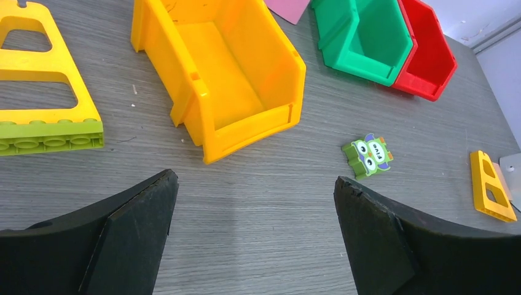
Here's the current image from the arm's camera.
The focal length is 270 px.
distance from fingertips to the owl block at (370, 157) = 24.7 centimetres
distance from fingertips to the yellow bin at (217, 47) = 22.7 centimetres
